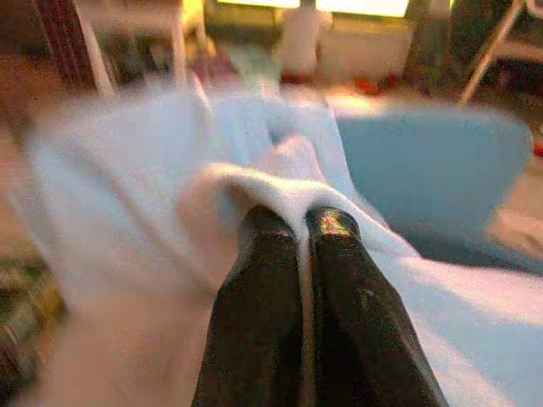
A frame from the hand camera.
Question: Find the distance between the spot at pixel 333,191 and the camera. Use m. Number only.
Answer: 0.092

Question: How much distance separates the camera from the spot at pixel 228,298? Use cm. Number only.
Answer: 6.1

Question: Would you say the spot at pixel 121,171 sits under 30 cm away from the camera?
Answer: yep

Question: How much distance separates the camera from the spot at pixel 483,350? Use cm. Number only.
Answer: 8.6

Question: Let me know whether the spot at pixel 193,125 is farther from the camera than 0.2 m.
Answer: nope

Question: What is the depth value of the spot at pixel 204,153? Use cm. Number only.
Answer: 12.0

